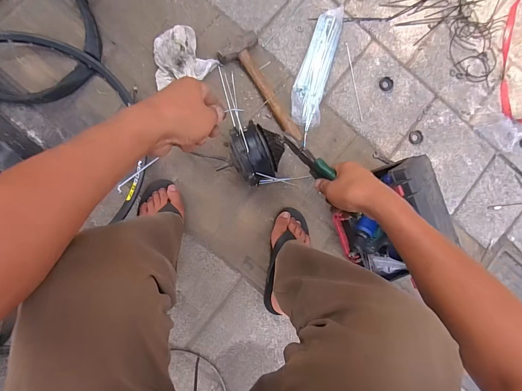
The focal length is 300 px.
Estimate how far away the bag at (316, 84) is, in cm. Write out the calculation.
Edge pixels: (336, 7), (302, 146)
Actual span across the line of sight ~ 38.8 cm
Span in pixels = sqrt((336 - 302)**2 + (146 - 7)**2) = 143 px
Depth = focal length * actual span / span in pixels = 300 * 38.8 / 143 = 81.4 cm
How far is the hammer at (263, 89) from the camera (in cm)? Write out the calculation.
Edge pixels: (247, 32), (297, 141)
Actual span across the line of sight ~ 31.5 cm
Span in pixels = sqrt((297 - 247)**2 + (141 - 32)**2) = 120 px
Depth = focal length * actual span / span in pixels = 300 * 31.5 / 120 = 78.8 cm
